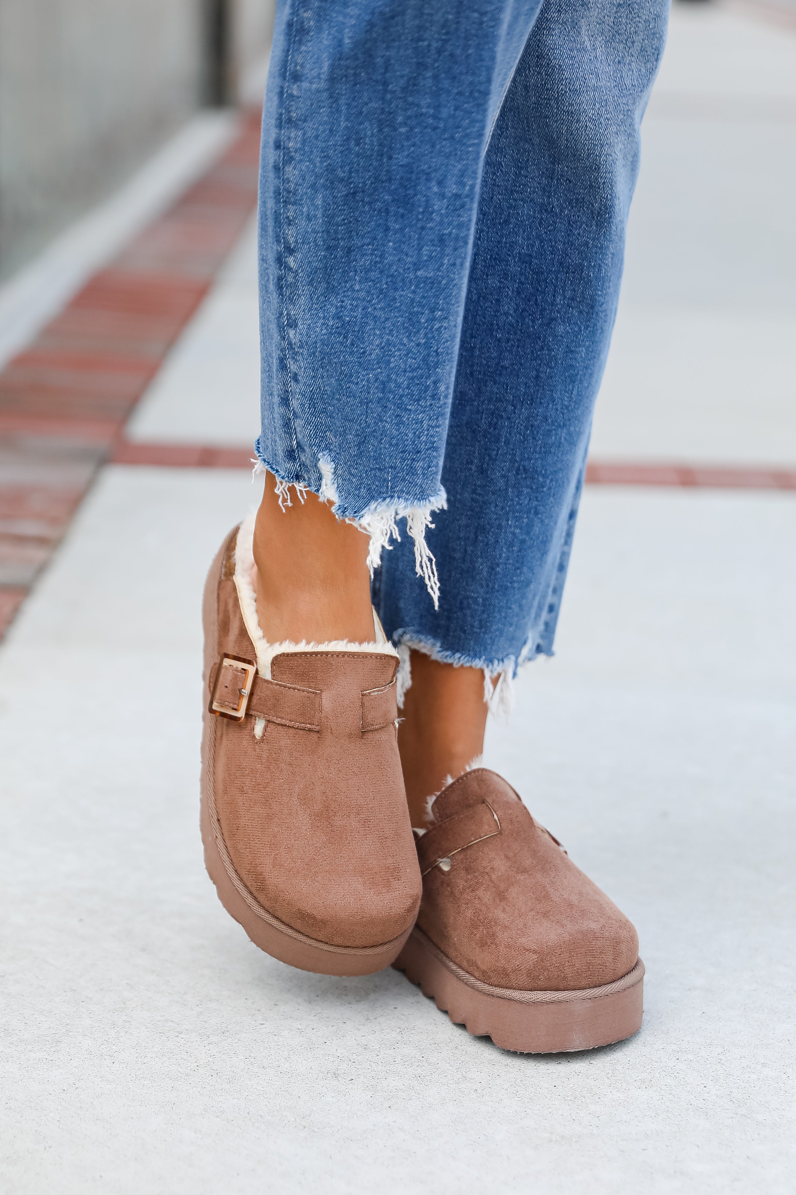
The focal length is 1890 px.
What's the camera depth reading for the taupe suede clog at [302, 785] (mm)? Digits only.

931

Measure how far the point at [210, 1004] and the taupe suede clog at [302, 785] are from each other. (Unit: mm) Digits only.

122

Is the point at [320, 33] more distant from the camera than 400 millimeters? (yes/no)

yes

Camera-to-point at [580, 6] range (mm)? Digits only.

931

Compute the depth of the point at [210, 1004] in camera coordinates. (Unit: mm) Digits only.

949

how far apart the point at [384, 196] and the point at [320, 33]
(Unit: mm) Digits only.

75

